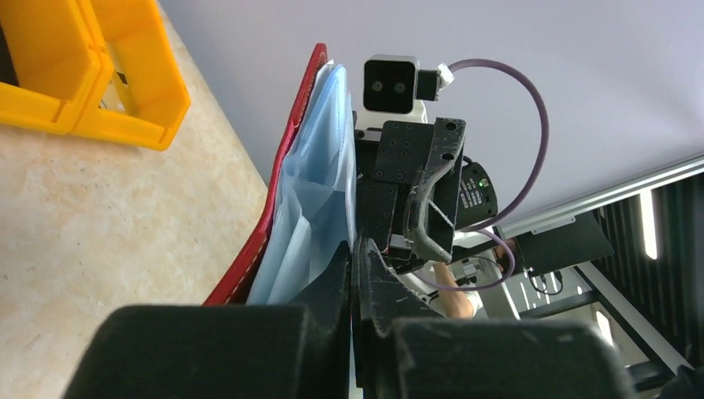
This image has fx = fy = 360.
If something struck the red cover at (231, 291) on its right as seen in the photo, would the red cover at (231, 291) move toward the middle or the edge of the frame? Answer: the edge
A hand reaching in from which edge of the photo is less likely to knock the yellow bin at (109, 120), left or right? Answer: right
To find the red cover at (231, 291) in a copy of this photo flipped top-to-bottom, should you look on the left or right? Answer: left
